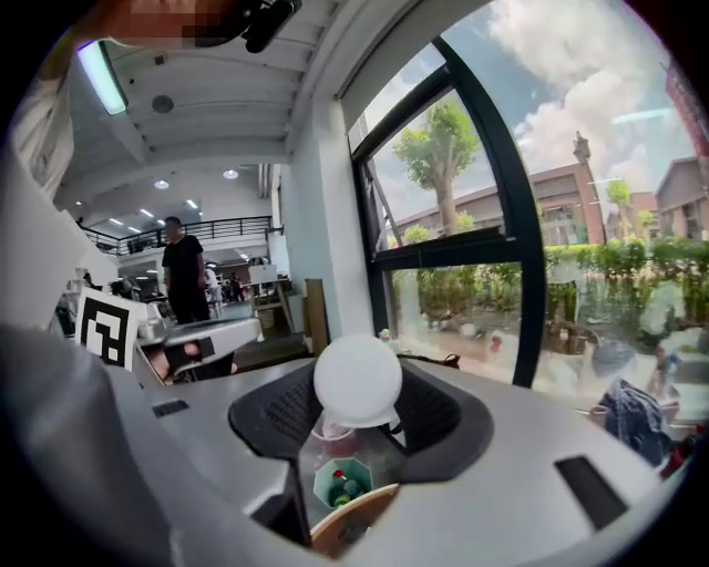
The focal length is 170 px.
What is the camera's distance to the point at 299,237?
182.0cm

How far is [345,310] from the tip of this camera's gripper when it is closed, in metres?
0.966

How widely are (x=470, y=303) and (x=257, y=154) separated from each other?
8.667ft

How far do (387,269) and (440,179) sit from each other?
0.568 metres

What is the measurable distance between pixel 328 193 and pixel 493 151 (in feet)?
2.975

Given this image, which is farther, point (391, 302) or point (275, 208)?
point (275, 208)

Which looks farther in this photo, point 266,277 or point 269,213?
point 269,213

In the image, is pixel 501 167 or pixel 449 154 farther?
pixel 449 154

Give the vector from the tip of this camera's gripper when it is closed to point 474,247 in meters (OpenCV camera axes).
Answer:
(0.420, -0.167, 0.427)

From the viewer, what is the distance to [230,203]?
5.417 m

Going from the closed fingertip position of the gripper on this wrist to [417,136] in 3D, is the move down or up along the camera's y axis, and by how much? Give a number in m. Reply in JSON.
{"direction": "up", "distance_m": 0.787}

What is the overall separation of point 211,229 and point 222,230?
18.78 inches

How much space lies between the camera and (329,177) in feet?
3.295

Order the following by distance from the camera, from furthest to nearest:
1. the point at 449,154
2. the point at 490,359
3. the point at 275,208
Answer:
the point at 275,208 → the point at 490,359 → the point at 449,154

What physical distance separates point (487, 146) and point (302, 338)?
2.385 meters

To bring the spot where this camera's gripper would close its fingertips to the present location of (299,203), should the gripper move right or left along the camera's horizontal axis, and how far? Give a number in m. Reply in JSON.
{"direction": "left", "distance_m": 0.632}

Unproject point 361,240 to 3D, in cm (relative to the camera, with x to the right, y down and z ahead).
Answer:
(0.6, -26.0, 112.2)

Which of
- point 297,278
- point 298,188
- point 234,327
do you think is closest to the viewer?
point 234,327

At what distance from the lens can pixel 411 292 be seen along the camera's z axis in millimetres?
1090

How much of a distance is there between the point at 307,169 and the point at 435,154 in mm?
1060

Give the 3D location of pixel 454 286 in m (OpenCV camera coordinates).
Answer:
(0.481, 0.038, 0.790)

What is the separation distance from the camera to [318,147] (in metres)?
0.963

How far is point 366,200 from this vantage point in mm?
1076

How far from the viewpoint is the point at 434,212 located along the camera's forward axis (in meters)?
0.722

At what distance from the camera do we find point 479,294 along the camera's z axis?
676 mm

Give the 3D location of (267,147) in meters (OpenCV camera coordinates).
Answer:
(-1.205, -1.696, 1.659)

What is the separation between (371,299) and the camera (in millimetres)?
1140
